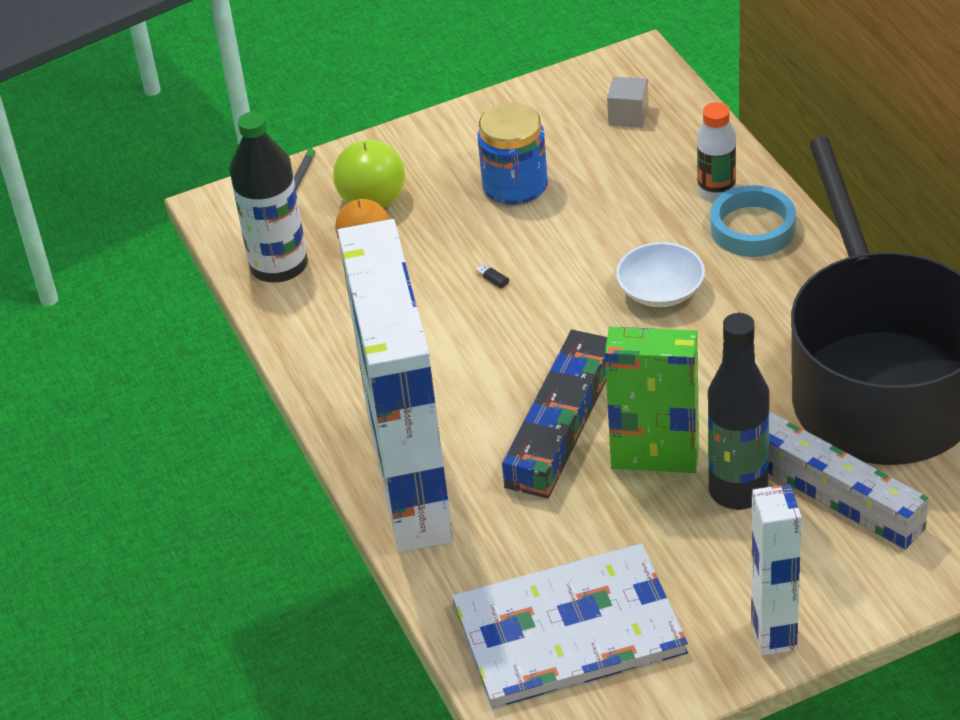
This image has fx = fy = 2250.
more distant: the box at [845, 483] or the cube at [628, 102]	The cube
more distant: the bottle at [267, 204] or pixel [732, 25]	Pixel [732, 25]
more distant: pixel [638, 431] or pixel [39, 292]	Pixel [39, 292]
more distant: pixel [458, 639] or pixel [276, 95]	Pixel [276, 95]
